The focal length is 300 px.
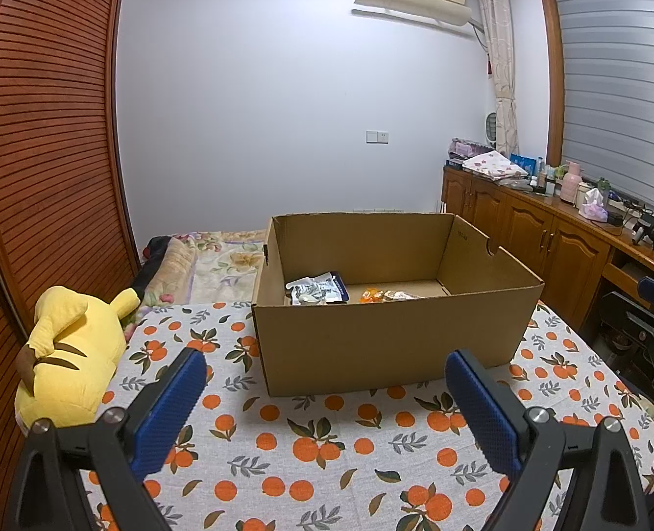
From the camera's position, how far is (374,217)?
455 millimetres

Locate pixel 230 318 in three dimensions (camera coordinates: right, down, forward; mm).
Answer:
(-139, 76, 417)

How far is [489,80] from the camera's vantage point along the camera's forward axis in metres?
1.884

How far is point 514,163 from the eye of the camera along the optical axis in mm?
1691

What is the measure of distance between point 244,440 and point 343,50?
2193 mm

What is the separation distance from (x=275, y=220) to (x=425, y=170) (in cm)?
206.2

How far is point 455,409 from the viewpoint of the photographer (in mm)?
272

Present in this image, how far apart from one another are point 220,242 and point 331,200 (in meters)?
1.092

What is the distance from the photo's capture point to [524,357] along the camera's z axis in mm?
329

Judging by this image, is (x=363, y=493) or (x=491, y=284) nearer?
(x=363, y=493)

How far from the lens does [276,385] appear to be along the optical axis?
285mm

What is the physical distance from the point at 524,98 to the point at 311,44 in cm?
155.2

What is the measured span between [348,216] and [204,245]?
3.186ft

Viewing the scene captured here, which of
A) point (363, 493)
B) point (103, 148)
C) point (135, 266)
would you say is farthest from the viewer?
point (135, 266)

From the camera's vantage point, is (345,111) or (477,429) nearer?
(477,429)

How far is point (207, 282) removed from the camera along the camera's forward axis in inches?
39.60

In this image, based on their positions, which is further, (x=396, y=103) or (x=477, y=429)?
(x=396, y=103)

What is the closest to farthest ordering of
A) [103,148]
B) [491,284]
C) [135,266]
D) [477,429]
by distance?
[477,429] → [491,284] → [103,148] → [135,266]

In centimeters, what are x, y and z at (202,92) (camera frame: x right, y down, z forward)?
(-83.2, -115.2, 164.6)

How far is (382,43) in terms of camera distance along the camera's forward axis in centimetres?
169.4

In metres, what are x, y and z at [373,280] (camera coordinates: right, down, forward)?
(0.077, 0.026, 0.502)

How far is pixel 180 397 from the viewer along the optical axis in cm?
8.4

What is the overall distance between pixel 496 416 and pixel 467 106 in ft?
8.428
